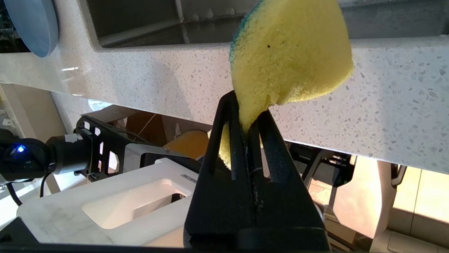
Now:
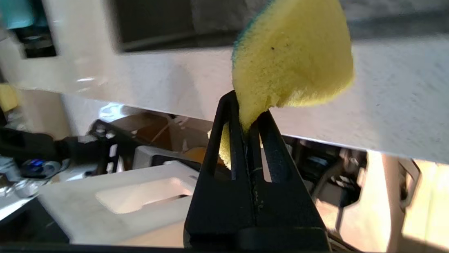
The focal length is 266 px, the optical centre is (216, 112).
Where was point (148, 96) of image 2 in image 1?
[133, 94]
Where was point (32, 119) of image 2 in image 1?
[16, 115]
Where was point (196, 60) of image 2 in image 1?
[180, 59]
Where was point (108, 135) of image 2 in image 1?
[96, 132]
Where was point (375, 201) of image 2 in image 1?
[367, 179]
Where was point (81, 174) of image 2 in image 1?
[71, 173]
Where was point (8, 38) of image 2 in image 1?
out of view
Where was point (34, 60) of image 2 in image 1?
[11, 54]
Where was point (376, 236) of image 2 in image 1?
[369, 213]
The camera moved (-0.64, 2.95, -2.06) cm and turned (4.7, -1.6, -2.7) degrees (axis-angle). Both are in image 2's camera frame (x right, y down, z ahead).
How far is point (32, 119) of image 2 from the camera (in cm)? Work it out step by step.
Same point in image 1: (16, 115)
Lens distortion: small
Without the rotation = (16, 115) rotated by (-4.7, 1.6, 2.7) degrees = (26, 127)
Shift in y = 127 - 119 = 8 px, too small to triangulate
Estimated depth: about 114.4 cm
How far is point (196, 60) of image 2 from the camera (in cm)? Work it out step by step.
Same point in image 1: (180, 59)
Lens distortion: small
Without the rotation = (180, 59) rotated by (-4.7, 1.6, 2.7) degrees = (190, 80)
Shift in y = 80 - 60 = 20 px
Pixels from centre = 80 - 112 = -32 px
Depth = (focal length * move down - pixels from centre * move ahead) / shift = (266 * 2.95 - (-32) * (-2.06)) / 20 = (784.7 - 65.92) / 20 = 718.78 / 20 = 35.9 cm
